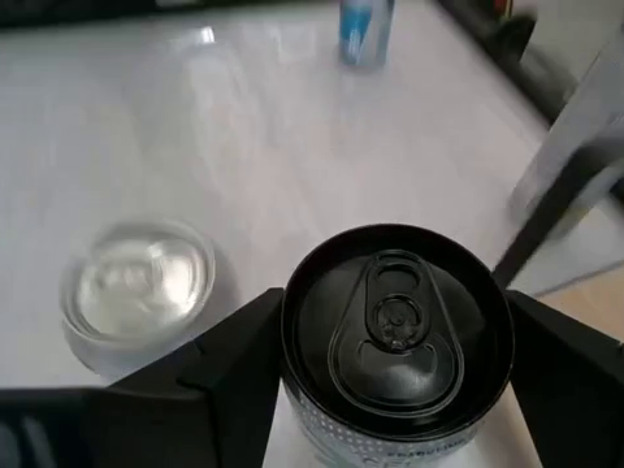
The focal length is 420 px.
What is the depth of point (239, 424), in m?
0.073
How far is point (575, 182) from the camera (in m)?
0.147
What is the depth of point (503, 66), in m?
0.499
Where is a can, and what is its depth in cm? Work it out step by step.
Position in the image: (371, 47)
Edges: (339, 33), (389, 33)
Apparent size = 389 - 339 = 50 px
Real size ≈ 5.1 cm
Distance = focal length · real size / apparent size = 420 · 5.1 / 50 = 42.8 cm
